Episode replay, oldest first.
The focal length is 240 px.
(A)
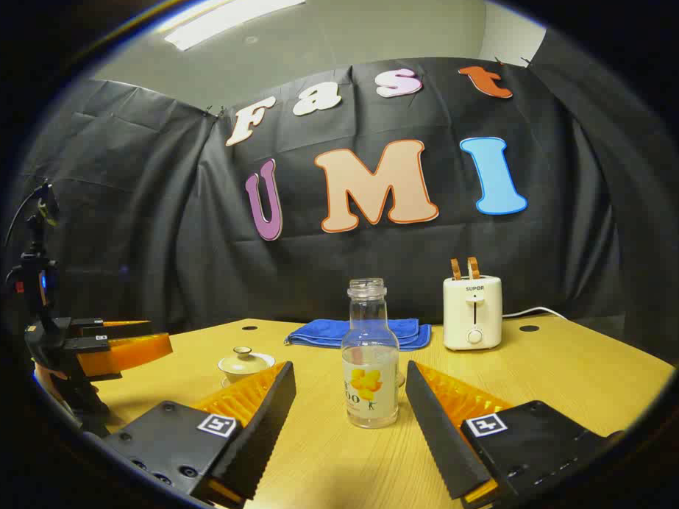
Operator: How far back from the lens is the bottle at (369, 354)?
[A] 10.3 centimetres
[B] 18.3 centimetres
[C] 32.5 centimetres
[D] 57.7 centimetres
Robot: [B]
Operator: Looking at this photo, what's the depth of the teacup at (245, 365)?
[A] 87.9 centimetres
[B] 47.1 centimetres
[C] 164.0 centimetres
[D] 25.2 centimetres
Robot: [D]
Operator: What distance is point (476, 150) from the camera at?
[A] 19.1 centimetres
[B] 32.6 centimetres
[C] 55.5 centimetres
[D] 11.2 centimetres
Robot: [C]
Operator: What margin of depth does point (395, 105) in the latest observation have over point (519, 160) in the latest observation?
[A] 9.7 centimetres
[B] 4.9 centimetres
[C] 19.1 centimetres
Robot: [C]
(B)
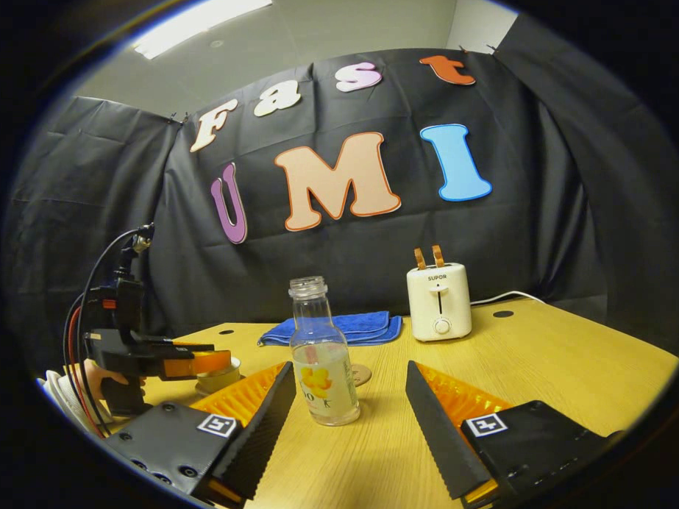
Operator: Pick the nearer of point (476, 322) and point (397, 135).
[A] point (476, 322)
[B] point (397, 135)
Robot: [A]
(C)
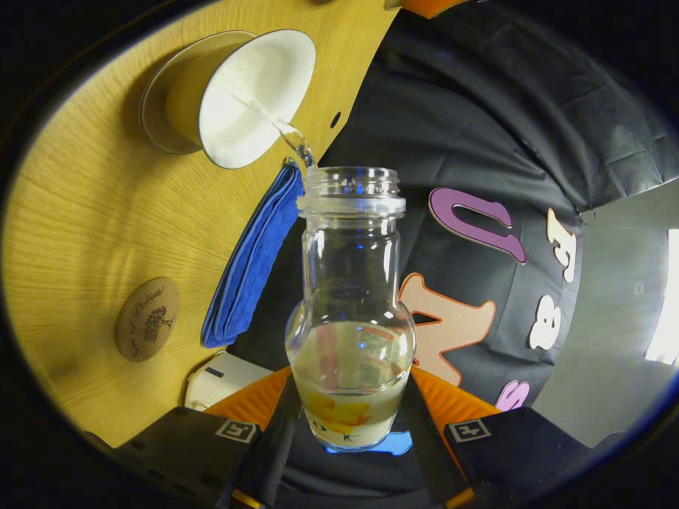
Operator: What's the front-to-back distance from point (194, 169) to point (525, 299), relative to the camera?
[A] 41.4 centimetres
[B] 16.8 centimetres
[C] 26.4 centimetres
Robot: [A]
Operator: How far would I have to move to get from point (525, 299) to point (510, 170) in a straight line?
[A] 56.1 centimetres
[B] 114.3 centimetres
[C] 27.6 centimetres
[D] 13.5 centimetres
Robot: [A]
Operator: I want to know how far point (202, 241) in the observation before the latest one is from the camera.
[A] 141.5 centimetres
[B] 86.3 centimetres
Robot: [B]
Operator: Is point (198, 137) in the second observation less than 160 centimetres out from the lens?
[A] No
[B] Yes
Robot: [B]
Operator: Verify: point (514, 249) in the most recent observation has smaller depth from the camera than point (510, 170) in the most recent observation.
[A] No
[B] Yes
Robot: [B]
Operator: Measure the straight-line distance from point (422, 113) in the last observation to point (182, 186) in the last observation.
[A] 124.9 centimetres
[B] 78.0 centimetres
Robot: [B]
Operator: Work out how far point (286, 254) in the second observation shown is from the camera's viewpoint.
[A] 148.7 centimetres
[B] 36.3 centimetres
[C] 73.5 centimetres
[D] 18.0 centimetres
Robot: [C]
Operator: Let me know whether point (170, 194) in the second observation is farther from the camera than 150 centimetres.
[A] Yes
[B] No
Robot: [B]
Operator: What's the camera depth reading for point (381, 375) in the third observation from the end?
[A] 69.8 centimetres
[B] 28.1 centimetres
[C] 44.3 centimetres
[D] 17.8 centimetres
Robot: [D]
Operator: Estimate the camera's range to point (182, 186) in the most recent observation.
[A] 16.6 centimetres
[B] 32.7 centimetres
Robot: [A]
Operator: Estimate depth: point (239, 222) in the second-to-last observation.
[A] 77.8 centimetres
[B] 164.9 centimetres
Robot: [A]
